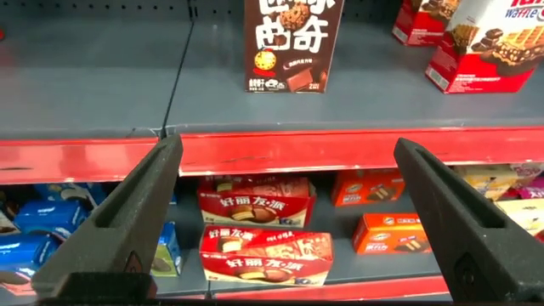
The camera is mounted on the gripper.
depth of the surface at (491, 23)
Estimated at 0.277m.
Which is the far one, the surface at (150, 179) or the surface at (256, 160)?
The surface at (256, 160), I'd say.
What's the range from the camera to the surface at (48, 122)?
It's roughly 0.259m from the lens.
